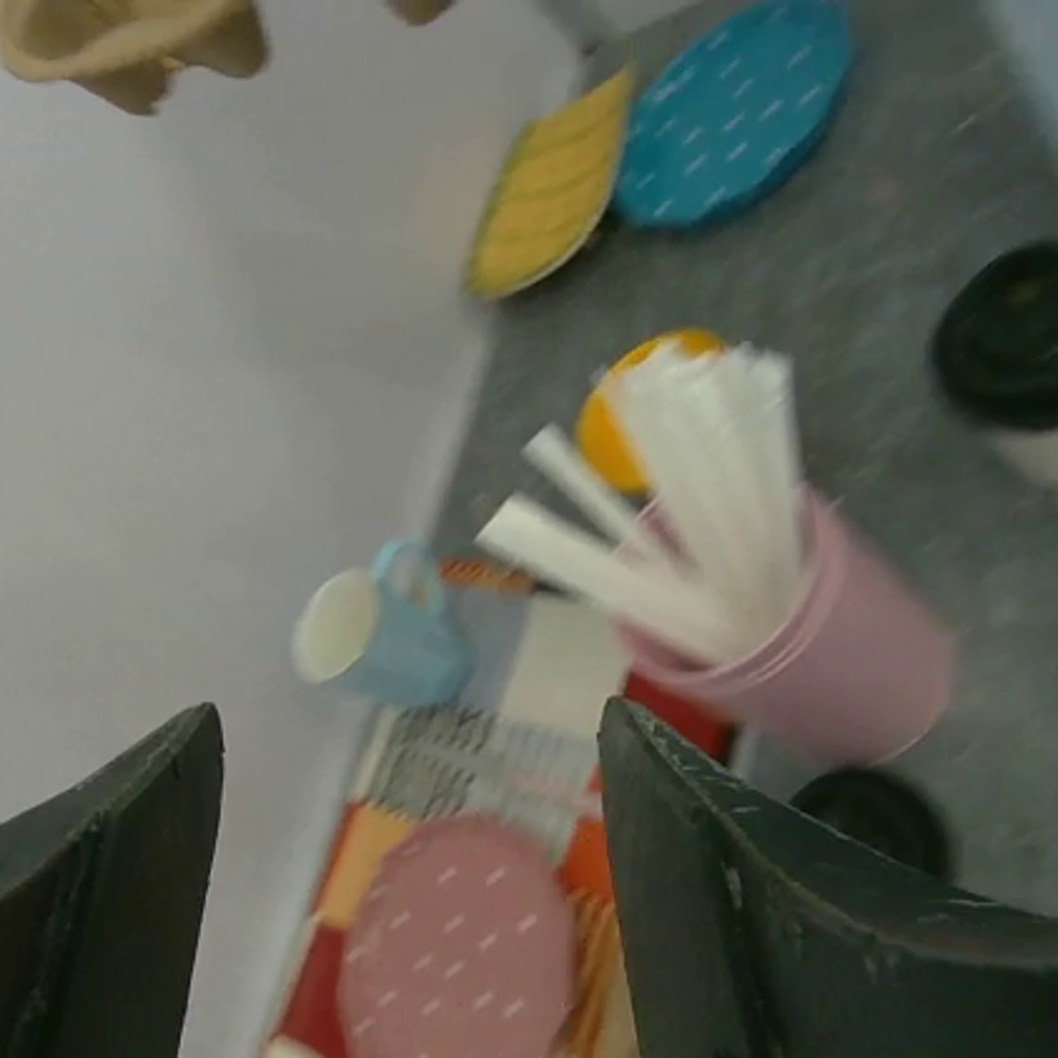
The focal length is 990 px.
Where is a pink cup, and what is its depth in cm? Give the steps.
Position in the image: (848, 683)
Edge pixels: (733, 716), (890, 568)
Size in the image = √((890 - 733)² + (716 - 568)²) = 216 px
Physical size ≈ 10.0 cm
Depth = focal length · physical size / size in the image = 990 · 10.0 / 216 = 45.8 cm
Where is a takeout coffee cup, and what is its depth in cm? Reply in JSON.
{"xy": [1054, 352], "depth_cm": 39.5}
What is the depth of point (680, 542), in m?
0.478
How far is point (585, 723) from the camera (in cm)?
64.7
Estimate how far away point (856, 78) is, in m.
0.691
